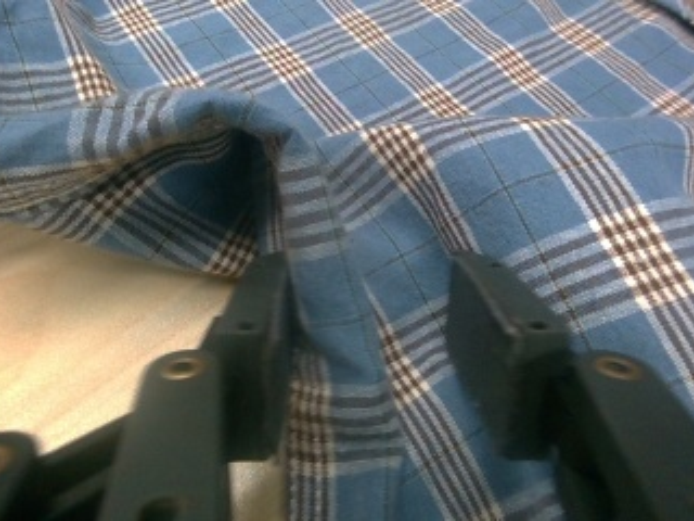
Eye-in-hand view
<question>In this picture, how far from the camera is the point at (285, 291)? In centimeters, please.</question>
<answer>It's roughly 9.1 cm from the lens.</answer>
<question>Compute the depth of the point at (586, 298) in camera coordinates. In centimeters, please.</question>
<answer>Around 9.9 cm.</answer>
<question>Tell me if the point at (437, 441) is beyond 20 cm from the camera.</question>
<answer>Nope.</answer>
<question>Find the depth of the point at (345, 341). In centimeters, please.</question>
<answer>About 9.6 cm from the camera.</answer>
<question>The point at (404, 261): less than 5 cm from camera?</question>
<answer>Nope.</answer>
